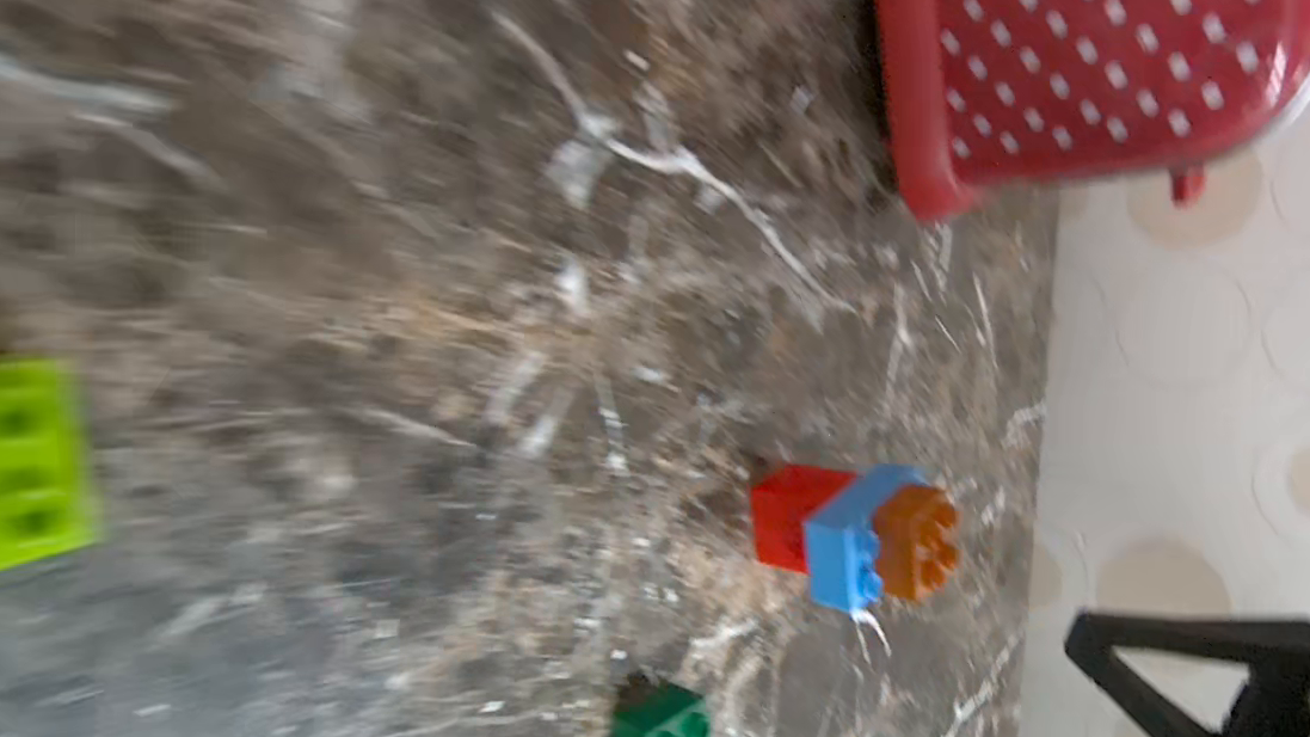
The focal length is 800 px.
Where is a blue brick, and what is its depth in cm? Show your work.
Position in the image: (841, 545)
Opposite edges: (827, 605), (874, 467)
Size in pixels = √((874 − 827)² + (605 − 467)²) = 146 px
Real size ≈ 5.8 cm
Distance = focal length × real size / size in pixels = 800 × 5.8 / 146 = 31.8 cm
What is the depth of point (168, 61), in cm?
16.5
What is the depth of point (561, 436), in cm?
25.6
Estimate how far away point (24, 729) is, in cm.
15.2
